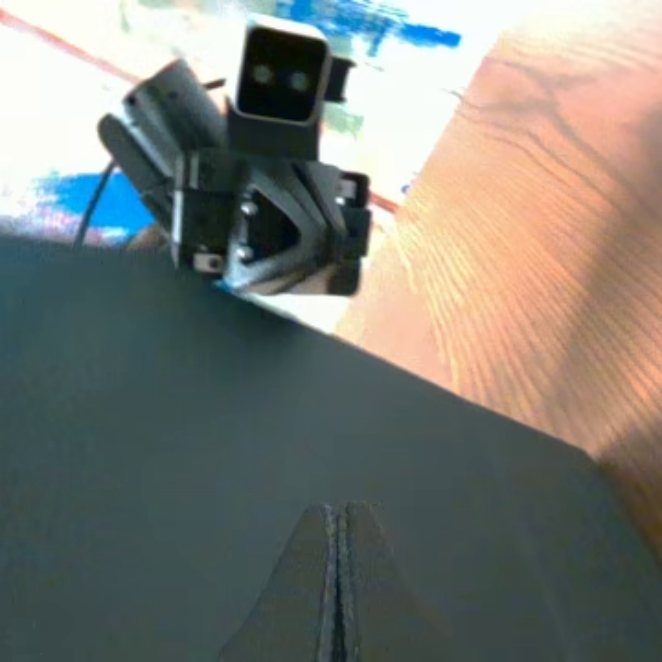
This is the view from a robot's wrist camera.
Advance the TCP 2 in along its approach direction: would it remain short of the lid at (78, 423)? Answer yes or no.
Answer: yes
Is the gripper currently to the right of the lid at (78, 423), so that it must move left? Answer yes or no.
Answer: yes
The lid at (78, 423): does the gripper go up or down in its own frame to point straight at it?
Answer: down
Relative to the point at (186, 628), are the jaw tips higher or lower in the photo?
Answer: higher
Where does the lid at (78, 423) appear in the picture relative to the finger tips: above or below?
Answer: above
